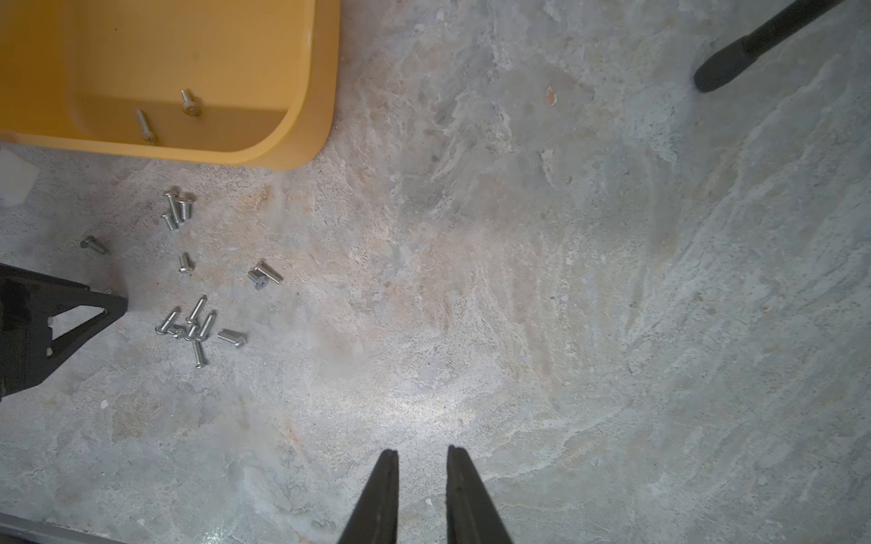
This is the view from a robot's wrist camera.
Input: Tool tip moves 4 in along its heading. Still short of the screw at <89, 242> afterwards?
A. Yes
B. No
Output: A
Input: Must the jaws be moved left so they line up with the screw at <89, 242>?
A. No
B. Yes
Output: B
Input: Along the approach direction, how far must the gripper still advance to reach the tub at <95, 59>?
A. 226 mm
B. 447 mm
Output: A
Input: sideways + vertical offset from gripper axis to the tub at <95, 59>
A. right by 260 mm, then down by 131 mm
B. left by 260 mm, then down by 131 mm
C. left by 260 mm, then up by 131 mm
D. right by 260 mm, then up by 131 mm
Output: C
